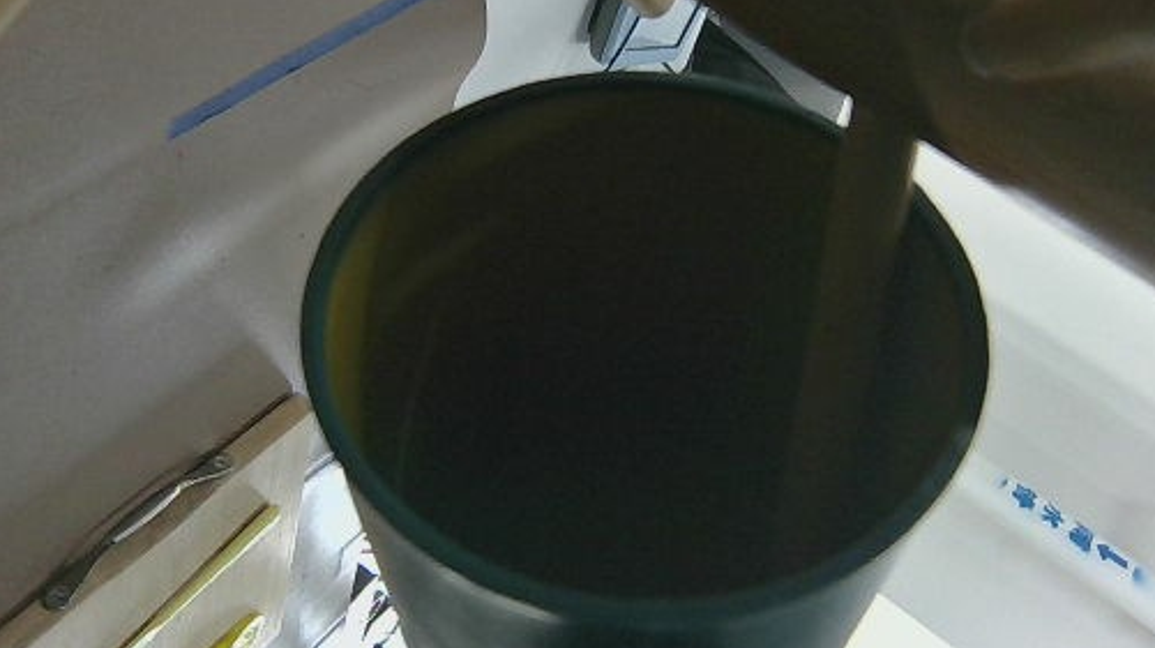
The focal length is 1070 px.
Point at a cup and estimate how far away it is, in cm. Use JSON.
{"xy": [644, 607], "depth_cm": 9.4}
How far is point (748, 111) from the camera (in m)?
0.140
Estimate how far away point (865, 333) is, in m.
0.133
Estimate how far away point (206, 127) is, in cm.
41.8
